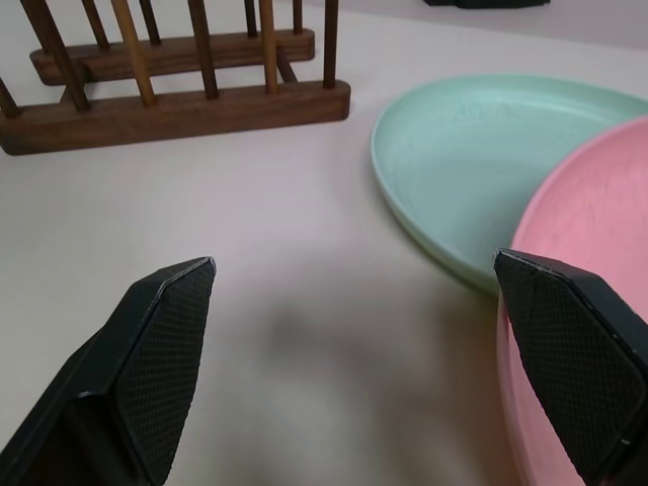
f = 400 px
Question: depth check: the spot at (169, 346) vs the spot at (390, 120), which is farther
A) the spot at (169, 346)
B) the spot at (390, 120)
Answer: B

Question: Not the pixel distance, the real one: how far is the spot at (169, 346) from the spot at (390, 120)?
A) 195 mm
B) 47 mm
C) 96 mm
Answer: A

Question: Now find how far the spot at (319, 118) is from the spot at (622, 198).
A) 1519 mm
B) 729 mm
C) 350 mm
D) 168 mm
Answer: D

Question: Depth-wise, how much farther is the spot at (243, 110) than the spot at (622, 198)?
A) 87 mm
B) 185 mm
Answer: A

